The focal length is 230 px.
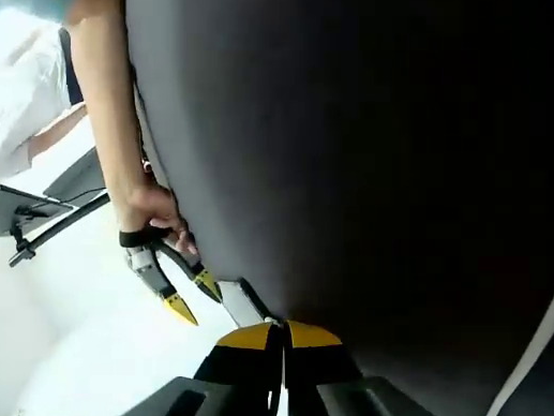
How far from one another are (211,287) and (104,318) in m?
0.57

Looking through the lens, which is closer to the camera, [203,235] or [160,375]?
[203,235]

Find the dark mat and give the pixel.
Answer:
(390,158)

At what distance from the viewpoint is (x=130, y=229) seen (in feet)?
0.85

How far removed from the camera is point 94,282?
0.53 meters

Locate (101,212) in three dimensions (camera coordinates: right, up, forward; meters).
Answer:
(-0.595, -0.006, 0.597)

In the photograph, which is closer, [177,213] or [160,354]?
[177,213]

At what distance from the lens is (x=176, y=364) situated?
0.56m

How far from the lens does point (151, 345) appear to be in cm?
55.2

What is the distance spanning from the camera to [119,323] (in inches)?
20.94

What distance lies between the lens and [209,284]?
314 mm

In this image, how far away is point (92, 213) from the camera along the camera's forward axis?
58.2cm

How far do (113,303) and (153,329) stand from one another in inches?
6.36

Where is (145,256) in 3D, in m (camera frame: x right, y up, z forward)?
(-0.184, -0.066, 0.273)

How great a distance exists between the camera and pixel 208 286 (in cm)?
31.1

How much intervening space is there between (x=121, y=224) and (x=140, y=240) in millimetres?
36

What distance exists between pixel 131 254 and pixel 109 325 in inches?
20.75

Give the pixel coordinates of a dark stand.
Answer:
(20,242)
